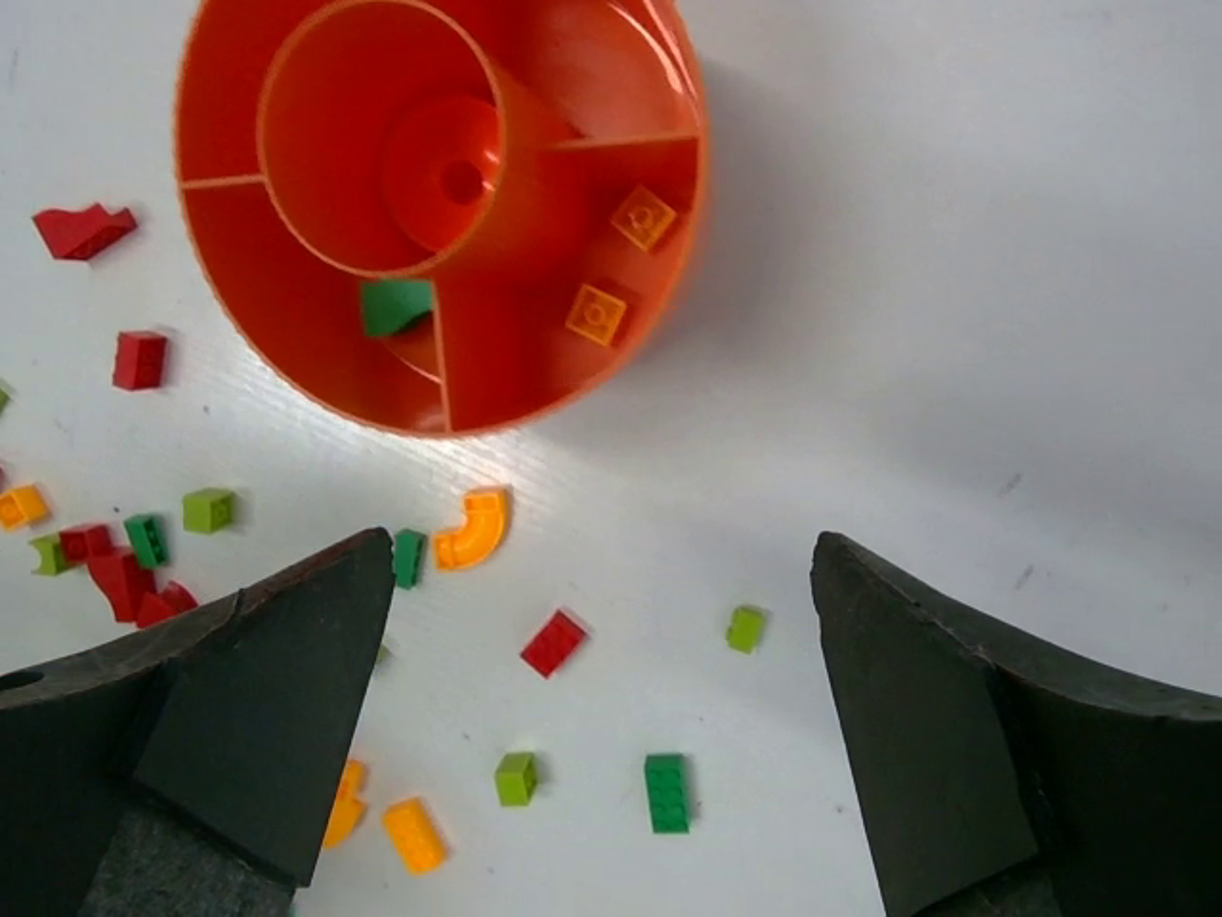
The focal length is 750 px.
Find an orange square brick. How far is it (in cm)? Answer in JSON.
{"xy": [596, 316], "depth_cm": 25.4}
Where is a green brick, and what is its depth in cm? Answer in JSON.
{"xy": [516, 774], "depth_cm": 31.8}
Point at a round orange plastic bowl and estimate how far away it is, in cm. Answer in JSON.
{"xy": [354, 214], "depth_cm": 20.9}
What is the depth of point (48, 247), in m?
0.309
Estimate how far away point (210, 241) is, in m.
0.214
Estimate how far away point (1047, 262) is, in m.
0.260
